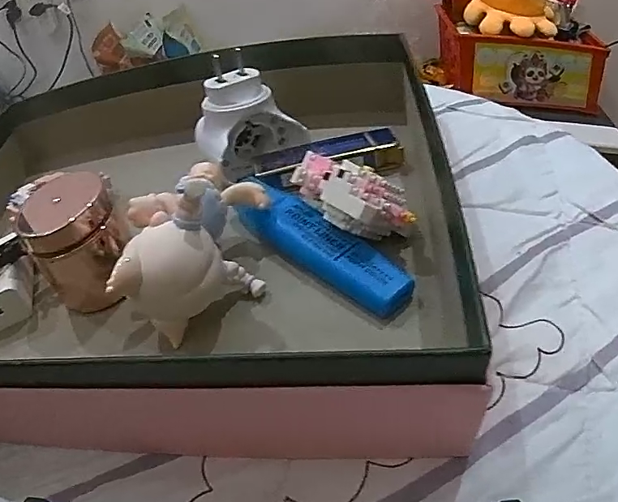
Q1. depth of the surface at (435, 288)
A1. 0.208 metres

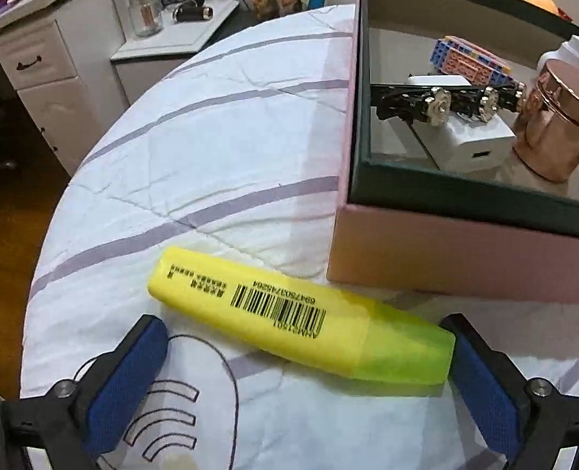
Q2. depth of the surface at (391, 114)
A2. 0.117 metres

